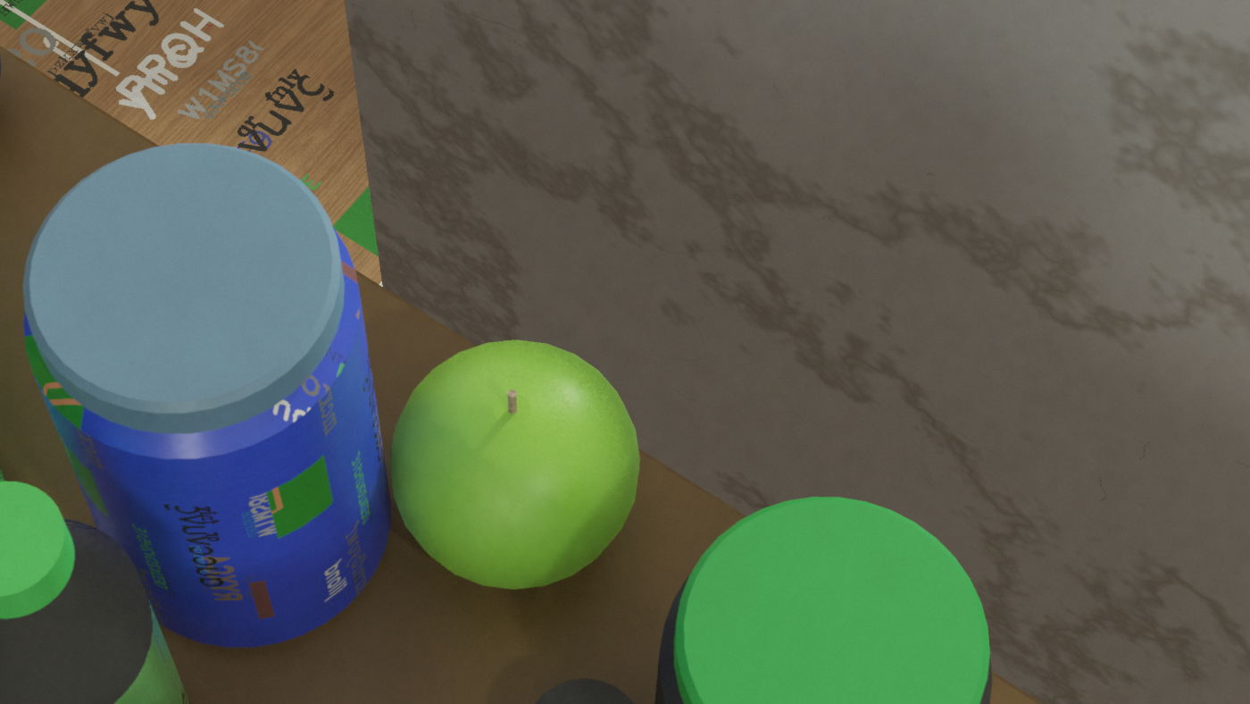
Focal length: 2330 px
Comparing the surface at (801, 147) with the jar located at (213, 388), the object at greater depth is the surface at (801, 147).
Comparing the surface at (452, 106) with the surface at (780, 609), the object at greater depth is the surface at (452, 106).
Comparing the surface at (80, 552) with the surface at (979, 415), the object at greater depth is the surface at (979, 415).
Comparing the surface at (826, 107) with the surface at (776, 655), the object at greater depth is the surface at (826, 107).
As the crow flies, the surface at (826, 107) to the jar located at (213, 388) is 44.9 cm.
